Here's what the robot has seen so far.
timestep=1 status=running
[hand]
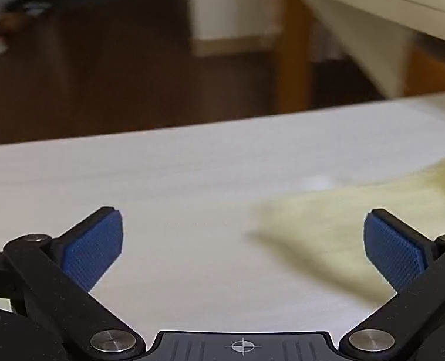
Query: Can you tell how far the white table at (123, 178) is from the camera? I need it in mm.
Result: 302
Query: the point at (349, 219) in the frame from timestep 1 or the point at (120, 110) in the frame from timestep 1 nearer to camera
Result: point at (349, 219) in the frame from timestep 1
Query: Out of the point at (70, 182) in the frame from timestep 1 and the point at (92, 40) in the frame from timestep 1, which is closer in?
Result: point at (70, 182) in the frame from timestep 1
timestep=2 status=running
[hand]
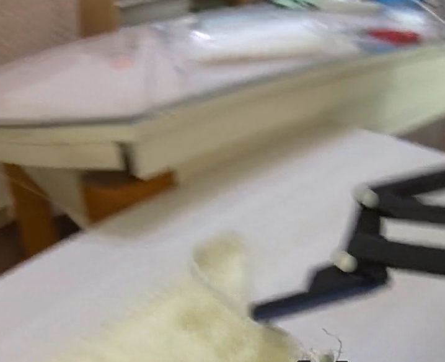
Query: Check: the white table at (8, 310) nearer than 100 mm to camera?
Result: No.
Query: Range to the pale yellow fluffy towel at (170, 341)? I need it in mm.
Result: 275
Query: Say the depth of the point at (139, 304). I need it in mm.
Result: 326
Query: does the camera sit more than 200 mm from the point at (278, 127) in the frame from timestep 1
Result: Yes.
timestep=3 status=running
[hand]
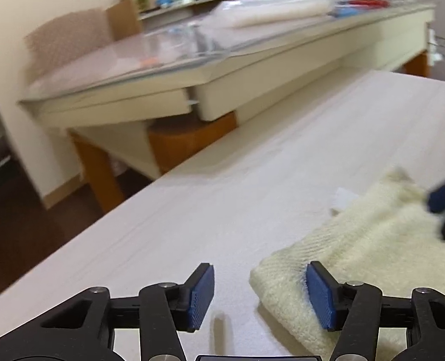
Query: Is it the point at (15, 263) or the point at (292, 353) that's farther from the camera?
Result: point at (15, 263)
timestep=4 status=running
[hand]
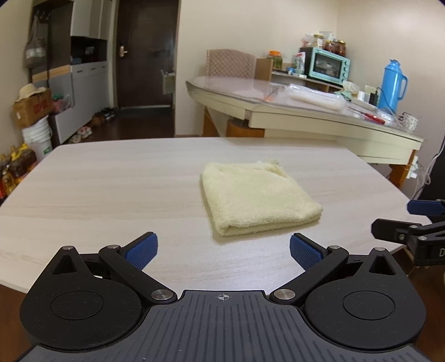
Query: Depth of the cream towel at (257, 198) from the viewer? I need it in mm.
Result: 262
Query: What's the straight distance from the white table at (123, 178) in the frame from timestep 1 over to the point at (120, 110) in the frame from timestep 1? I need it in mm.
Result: 1367
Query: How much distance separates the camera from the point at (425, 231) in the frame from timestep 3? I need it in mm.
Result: 156
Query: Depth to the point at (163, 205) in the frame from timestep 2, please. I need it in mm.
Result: 455
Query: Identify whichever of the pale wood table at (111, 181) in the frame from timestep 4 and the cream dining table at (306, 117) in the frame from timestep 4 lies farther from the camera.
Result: cream dining table
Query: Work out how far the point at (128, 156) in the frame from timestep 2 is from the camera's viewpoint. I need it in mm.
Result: 440
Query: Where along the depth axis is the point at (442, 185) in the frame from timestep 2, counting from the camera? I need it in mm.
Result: 147
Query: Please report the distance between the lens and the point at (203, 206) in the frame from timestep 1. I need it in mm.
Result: 278
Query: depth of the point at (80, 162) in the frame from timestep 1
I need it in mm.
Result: 319
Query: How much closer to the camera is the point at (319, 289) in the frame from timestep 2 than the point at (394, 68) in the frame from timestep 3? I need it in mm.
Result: 473
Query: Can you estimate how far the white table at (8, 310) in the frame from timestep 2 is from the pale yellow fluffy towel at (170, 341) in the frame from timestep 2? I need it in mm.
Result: 155
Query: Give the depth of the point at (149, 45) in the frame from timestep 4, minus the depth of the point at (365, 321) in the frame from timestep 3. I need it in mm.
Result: 2489
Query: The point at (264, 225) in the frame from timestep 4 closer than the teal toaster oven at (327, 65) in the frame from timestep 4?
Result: Yes.
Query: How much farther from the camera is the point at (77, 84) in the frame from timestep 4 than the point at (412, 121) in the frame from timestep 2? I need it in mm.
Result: 954
